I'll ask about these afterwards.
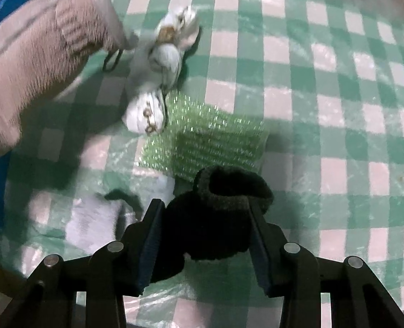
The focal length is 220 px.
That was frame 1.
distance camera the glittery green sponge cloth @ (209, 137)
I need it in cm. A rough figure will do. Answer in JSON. {"result_cm": 20}
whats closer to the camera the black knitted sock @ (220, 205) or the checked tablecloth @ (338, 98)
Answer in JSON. {"result": "black knitted sock"}
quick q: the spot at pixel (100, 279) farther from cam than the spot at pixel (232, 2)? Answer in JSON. {"result": false}
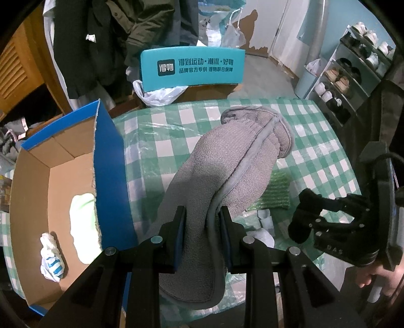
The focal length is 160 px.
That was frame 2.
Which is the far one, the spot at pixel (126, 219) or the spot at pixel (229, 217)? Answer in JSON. {"result": "spot at pixel (126, 219)"}
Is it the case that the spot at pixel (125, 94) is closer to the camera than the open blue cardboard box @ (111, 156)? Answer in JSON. {"result": false}
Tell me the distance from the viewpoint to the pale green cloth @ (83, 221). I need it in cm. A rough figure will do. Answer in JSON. {"result_cm": 20}
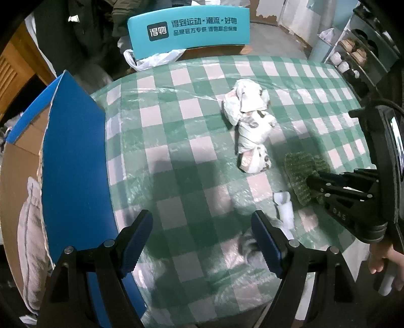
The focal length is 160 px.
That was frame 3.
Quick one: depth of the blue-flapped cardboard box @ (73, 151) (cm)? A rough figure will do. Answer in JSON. {"result_cm": 12}
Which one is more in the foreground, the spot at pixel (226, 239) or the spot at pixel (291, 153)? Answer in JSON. {"result": "spot at pixel (226, 239)"}
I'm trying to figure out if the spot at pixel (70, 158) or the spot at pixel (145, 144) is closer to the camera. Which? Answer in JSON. {"result": "spot at pixel (70, 158)"}
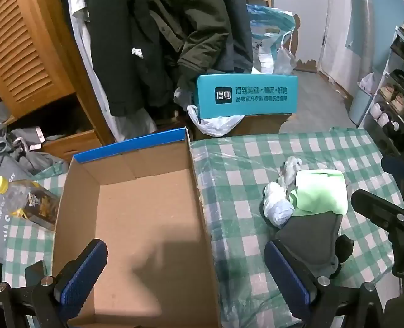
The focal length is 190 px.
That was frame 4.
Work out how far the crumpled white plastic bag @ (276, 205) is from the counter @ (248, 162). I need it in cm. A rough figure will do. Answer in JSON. {"result_cm": 13}
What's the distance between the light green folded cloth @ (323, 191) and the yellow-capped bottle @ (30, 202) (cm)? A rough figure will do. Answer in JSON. {"result_cm": 53}
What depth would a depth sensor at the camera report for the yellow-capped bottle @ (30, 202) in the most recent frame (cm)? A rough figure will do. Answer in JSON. {"result_cm": 23}
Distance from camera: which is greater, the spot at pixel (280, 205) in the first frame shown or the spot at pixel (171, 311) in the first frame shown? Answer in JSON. {"result": "spot at pixel (280, 205) in the first frame shown"}
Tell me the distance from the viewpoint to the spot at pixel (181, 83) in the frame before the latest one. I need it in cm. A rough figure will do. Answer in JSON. {"result_cm": 23}
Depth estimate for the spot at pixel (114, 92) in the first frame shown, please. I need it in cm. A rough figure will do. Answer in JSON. {"result_cm": 22}
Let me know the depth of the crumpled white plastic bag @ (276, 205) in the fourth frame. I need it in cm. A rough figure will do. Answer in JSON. {"result_cm": 30}
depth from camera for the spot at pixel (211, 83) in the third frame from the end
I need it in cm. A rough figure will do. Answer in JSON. {"result_cm": 46}
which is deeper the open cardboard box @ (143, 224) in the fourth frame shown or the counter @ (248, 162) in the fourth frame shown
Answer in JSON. {"result": "counter"}
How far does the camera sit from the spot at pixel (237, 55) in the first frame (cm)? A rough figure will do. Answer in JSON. {"result_cm": 22}
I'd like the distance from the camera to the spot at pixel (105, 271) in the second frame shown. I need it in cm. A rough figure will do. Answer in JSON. {"result_cm": 5}
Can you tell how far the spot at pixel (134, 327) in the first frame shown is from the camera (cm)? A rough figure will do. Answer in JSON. {"result_cm": 15}
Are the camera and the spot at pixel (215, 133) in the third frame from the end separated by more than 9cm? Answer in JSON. {"result": true}
